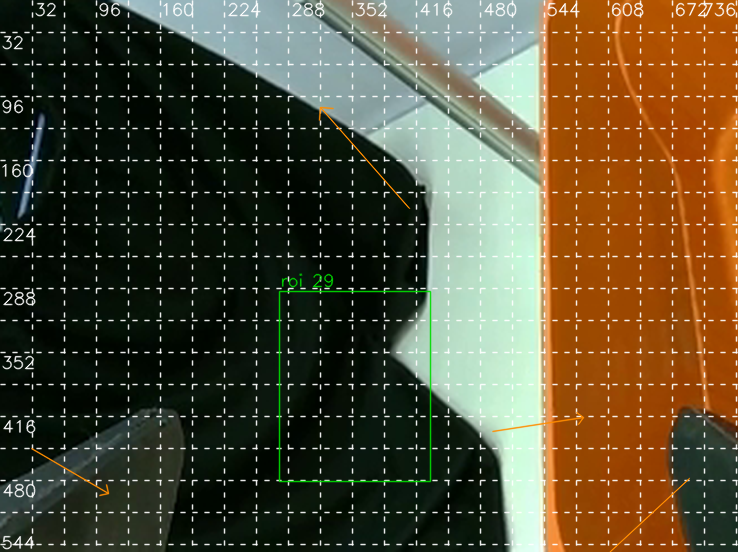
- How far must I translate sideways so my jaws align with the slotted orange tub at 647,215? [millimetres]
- Close to 107 millimeters right.
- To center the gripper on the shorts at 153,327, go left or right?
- For the shorts at 153,327, it's left.
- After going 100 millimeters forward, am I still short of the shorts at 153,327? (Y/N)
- Y.
